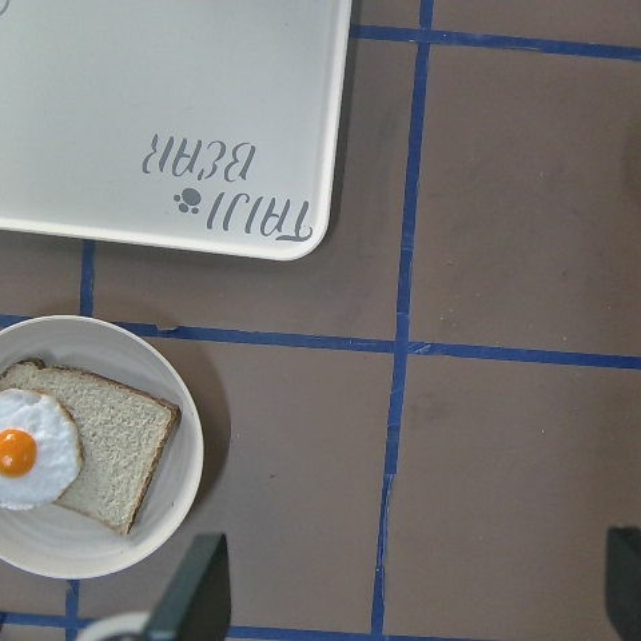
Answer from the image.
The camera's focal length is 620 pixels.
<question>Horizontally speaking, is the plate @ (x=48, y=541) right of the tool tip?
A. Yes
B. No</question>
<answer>B</answer>
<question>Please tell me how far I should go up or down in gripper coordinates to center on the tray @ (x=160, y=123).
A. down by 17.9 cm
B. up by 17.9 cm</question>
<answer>B</answer>
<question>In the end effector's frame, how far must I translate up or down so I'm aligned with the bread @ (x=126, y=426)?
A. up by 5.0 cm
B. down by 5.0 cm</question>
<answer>B</answer>
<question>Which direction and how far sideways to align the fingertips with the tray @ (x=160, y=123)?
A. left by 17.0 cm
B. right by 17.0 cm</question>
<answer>A</answer>
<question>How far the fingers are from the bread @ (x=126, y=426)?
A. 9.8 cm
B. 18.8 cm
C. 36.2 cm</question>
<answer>C</answer>
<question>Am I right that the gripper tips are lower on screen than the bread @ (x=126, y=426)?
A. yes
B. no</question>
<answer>A</answer>
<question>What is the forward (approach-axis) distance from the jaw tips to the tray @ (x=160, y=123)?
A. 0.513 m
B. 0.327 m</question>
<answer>B</answer>
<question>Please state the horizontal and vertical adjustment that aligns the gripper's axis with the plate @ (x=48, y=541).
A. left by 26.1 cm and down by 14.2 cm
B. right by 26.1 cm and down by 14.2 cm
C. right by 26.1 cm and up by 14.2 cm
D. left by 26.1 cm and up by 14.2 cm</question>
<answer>A</answer>
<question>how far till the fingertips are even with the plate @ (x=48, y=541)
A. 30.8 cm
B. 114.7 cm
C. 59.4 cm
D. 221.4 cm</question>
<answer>A</answer>
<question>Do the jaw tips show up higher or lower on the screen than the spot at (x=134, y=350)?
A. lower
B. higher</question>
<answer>A</answer>
